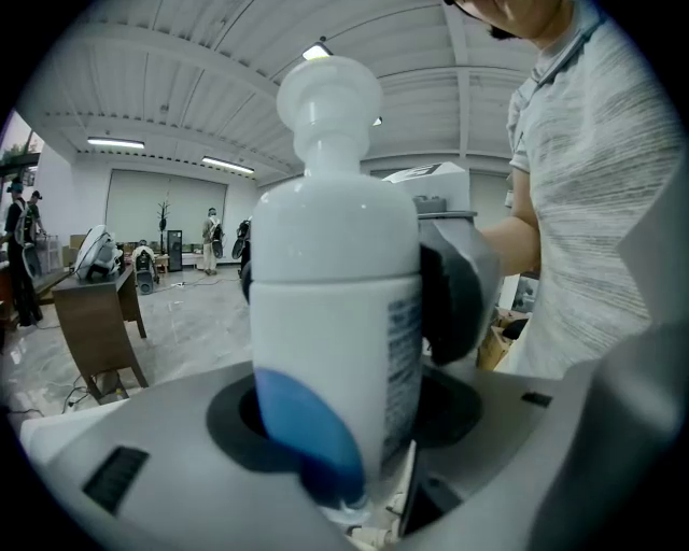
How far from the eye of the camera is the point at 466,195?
0.314 ft

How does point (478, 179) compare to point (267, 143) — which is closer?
point (478, 179)

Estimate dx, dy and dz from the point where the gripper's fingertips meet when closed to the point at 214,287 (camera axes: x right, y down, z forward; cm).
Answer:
(-248.5, 19.8, 249.9)

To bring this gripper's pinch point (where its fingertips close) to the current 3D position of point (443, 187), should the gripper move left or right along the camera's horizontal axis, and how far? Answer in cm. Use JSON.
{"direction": "right", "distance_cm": 6.8}

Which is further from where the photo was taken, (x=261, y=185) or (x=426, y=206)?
(x=261, y=185)

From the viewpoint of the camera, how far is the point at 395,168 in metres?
2.629

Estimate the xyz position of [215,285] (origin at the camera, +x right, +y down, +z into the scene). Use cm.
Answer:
(-256.5, 22.0, 273.4)

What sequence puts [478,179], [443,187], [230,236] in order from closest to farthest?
[443,187] → [478,179] → [230,236]

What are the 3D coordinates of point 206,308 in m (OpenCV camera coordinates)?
(-1.915, 0.465, 1.821)

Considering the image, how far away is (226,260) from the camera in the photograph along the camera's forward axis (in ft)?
14.833

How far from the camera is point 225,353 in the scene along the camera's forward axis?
1.173m

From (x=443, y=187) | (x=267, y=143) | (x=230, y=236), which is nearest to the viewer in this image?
(x=443, y=187)

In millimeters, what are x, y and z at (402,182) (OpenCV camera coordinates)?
(51, -83, 130)

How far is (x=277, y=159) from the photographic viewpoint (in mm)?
3297

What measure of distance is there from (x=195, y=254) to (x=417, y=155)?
5.911 m

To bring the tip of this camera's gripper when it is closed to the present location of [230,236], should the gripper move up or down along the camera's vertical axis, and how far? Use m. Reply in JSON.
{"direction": "up", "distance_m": 1.267}

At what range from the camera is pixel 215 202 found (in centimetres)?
389.5

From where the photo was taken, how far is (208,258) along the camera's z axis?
132.54 inches

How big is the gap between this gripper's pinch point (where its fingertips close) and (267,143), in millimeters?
3922

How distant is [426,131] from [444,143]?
339mm

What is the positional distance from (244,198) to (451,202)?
5893 mm

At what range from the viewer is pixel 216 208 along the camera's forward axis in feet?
12.987

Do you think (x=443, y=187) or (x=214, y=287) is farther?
(x=214, y=287)

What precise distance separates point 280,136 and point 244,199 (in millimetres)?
2925

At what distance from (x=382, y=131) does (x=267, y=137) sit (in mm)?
2068

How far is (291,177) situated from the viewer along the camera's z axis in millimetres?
3928

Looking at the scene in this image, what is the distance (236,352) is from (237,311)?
0.896 m
